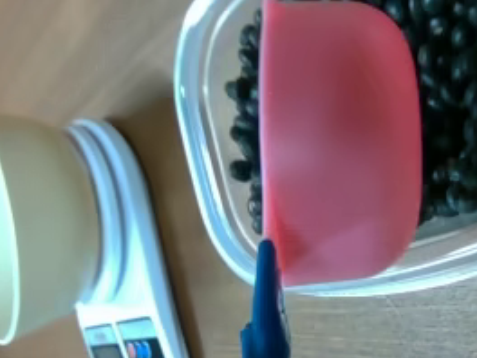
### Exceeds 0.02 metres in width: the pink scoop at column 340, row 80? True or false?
true

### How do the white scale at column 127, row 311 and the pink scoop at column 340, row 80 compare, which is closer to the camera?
pink scoop

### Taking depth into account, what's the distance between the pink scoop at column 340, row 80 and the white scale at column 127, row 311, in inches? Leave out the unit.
13.5

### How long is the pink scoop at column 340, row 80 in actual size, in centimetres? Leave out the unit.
6.6

